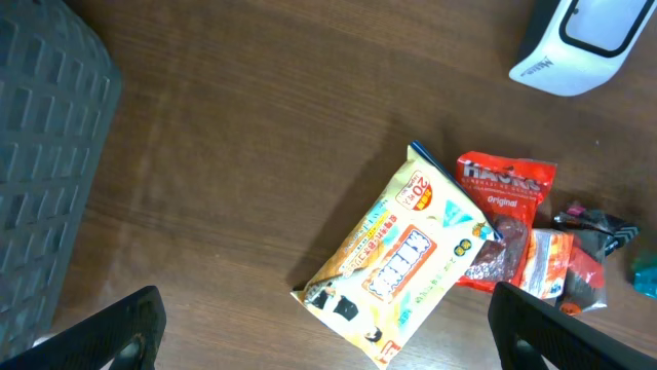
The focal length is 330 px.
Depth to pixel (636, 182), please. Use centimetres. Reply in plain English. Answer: Along the camera's viewing axis, pixel (636, 182) is 41.0 cm out.
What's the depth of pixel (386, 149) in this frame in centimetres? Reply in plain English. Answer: The depth of pixel (386, 149) is 38.1 cm.
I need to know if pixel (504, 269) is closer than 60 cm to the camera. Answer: Yes
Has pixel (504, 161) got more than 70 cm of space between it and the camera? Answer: No
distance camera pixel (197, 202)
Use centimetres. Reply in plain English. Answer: Pixel (197, 202) lies at roughly 36.4 cm from the camera.
